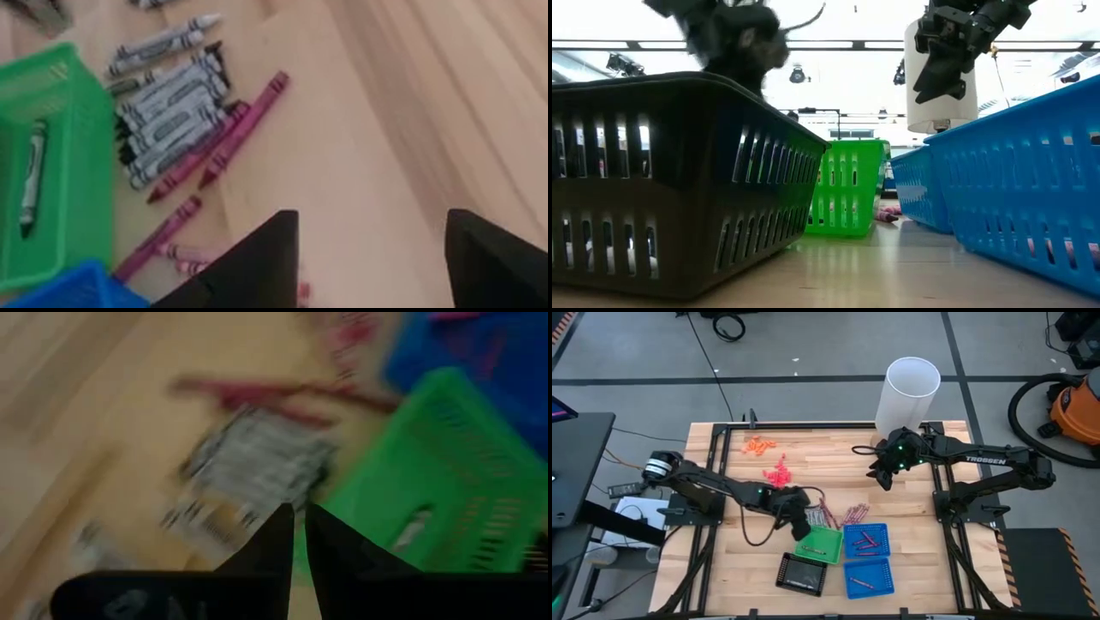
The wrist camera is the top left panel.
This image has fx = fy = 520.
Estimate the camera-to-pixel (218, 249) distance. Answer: 321mm
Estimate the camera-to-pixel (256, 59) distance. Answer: 358mm
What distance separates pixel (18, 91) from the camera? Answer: 383mm
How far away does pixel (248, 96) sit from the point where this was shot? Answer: 350mm
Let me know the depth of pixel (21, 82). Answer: 374mm
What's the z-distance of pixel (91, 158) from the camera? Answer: 344mm
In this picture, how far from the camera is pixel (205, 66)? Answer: 364mm
